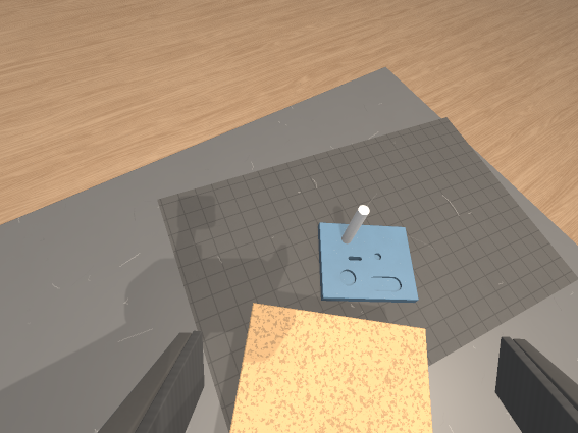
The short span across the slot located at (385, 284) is 1.7 centimetres.
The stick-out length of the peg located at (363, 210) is 7.0 centimetres.
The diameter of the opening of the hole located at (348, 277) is 1.8 centimetres.
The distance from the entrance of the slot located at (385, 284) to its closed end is 0.4 centimetres.
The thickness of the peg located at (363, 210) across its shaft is 1.2 centimetres.
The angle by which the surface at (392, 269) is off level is 0 degrees.
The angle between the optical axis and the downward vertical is 29 degrees.
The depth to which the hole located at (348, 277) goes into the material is 0.5 centimetres.
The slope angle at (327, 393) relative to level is 0 degrees.
